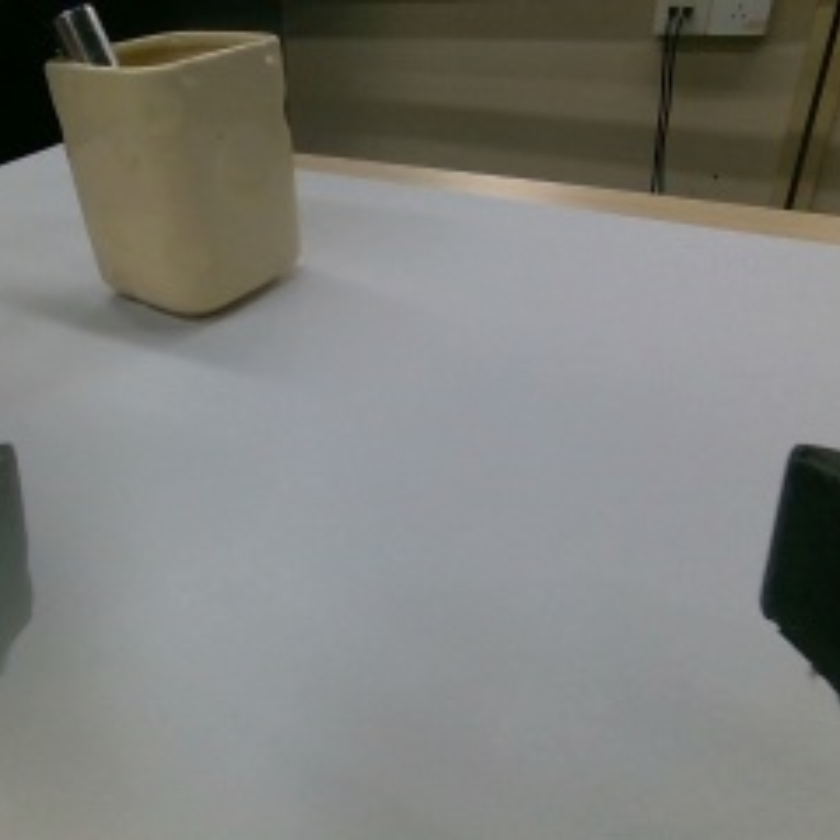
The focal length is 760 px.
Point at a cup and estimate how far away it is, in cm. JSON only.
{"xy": [180, 148], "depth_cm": 30.1}
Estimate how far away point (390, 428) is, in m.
0.264
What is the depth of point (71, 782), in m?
0.165
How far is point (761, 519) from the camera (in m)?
0.210
